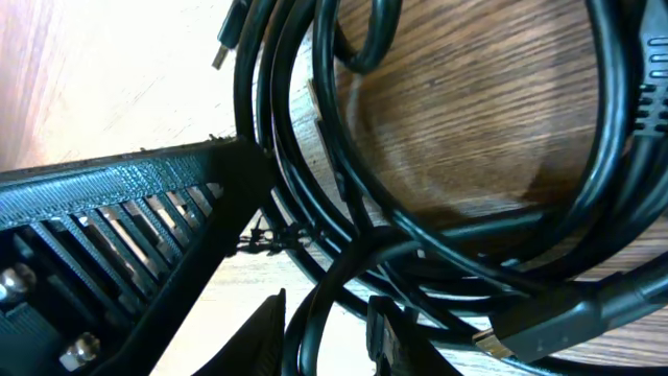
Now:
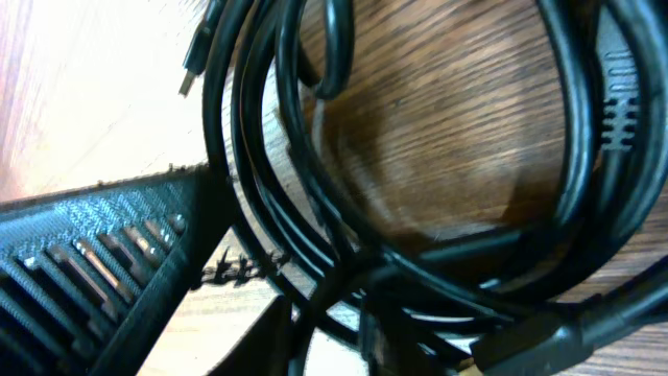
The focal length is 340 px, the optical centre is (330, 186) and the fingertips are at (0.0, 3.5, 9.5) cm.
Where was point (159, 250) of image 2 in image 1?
[199, 215]
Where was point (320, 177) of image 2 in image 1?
[350, 151]
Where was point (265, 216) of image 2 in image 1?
[285, 191]
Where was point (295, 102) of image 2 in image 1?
[330, 74]
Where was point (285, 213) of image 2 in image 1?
[307, 188]
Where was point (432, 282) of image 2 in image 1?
[454, 258]
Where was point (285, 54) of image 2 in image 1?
[324, 25]
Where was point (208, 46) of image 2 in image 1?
[243, 17]
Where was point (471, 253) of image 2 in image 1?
[492, 232]
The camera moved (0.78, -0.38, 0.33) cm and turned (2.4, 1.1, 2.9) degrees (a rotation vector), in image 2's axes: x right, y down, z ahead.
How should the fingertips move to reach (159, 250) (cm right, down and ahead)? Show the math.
Same point in image 1: (199, 215)
Lens distortion: small
With the camera's turn undone = (199, 215) rotated by (-2.4, -1.1, -2.9) degrees = (193, 237)
Parallax in x = 193 - 159 = 34 px
Pixels from centre = 193 - 330 = -137 px
Depth = (focal length × move right - pixels from centre × move ahead) / parallax = (340 × 0.78 - (-137) × 0.33) / 34 = (265.2 - (-45.21)) / 34 = 310.41 / 34 = 9.1 cm
Right of the camera = (x - centre x) × depth / focal length = (159 - 330) × 9.1 / 340 = -4.6 cm
Down from the camera = (y - centre y) × depth / focal length = (250 - 186) × 9.1 / 340 = 1.7 cm
Offset = (right, down, depth) - fingertips = (-4.6, 1.7, 9.1) - (0.0, 3.5, 9.5) = (-4.6, -1.8, -0.4) cm
Between the fingers? maybe
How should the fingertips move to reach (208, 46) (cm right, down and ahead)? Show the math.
Same point in image 1: (243, 17)
Lens distortion: small
With the camera's turn undone = (243, 17) rotated by (-2.4, -1.1, -2.9) degrees = (230, 38)
Parallax in x = 230 - 208 = 22 px
Pixels from centre = 230 - 330 = -100 px
Depth = (focal length × move right - pixels from centre × move ahead) / parallax = (340 × 0.78 - (-100) × 0.33) / 22 = (265.2 - (-33)) / 22 = 298.2 / 22 = 13.6 cm
Right of the camera = (x - centre x) × depth / focal length = (208 - 330) × 13.6 / 340 = -4.9 cm
Down from the camera = (y - centre y) × depth / focal length = (46 - 186) × 13.6 / 340 = -5.6 cm
Offset = (right, down, depth) - fingertips = (-4.9, -5.6, 13.6) - (0.0, 3.5, 9.5) = (-4.9, -9.1, 4.1) cm
Between the fingers? no
